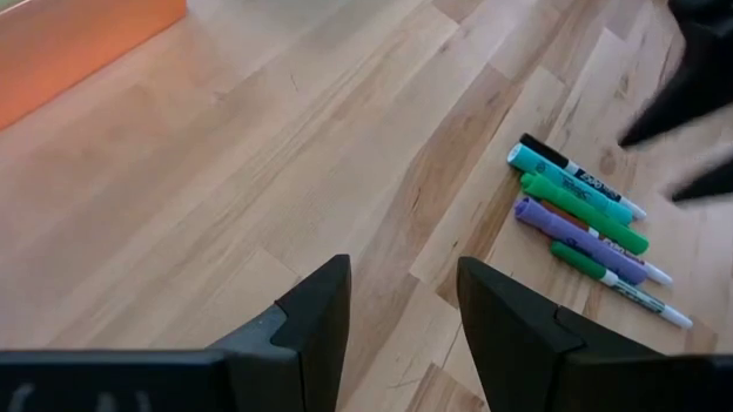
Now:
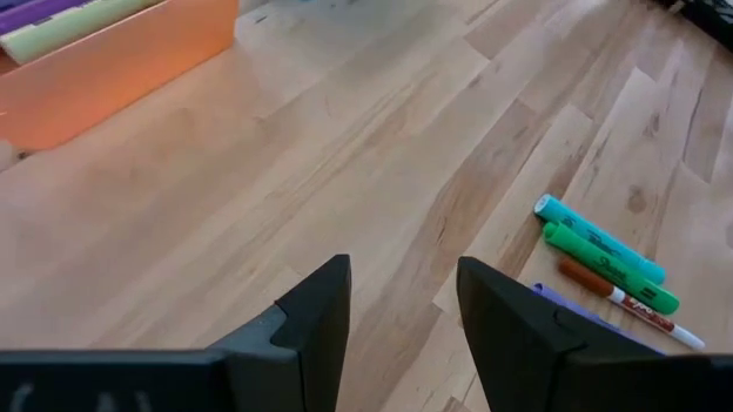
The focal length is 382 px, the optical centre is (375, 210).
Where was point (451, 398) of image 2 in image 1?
[431, 364]
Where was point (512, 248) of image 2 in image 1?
[487, 214]
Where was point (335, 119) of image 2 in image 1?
[300, 91]
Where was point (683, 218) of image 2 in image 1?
[651, 178]
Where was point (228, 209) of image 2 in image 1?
[192, 190]
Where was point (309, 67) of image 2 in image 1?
[270, 37]
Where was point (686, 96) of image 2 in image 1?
[654, 56]
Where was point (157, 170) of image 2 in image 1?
[113, 153]
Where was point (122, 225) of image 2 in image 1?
[78, 213]
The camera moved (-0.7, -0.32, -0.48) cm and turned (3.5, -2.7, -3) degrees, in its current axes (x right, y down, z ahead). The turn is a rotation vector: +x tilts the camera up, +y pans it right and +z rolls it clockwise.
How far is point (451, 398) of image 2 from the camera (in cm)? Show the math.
Same point in image 1: (431, 364)
Lens distortion: small
Corrected for the turn = (431, 364) rotated by (-3.5, 2.7, 3) degrees = (442, 396)
Parallax in x = 442 - 451 = -9 px, too small to triangulate
Estimated depth ≈ 23.8 cm
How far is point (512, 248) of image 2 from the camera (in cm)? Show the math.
Same point in image 1: (487, 214)
Lens distortion: small
Corrected for the turn = (487, 214) rotated by (-3.5, 2.7, 3) degrees = (506, 244)
Parallax in x = 506 - 512 = -6 px, too small to triangulate
Estimated depth ≈ 30.1 cm
